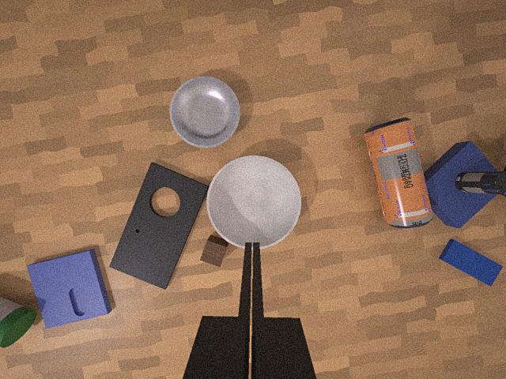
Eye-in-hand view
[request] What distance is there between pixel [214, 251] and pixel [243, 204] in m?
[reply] 0.075
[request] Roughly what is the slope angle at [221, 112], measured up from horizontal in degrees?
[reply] 3
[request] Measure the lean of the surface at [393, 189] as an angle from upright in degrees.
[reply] 40
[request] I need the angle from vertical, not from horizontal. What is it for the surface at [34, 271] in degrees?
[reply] 90
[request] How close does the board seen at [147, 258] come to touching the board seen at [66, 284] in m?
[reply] 0.019
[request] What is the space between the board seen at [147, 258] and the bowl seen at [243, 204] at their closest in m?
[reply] 0.017
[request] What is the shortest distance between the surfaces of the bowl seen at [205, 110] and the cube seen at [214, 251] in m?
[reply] 0.121
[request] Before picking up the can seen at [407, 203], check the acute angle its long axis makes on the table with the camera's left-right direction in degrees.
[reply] 75
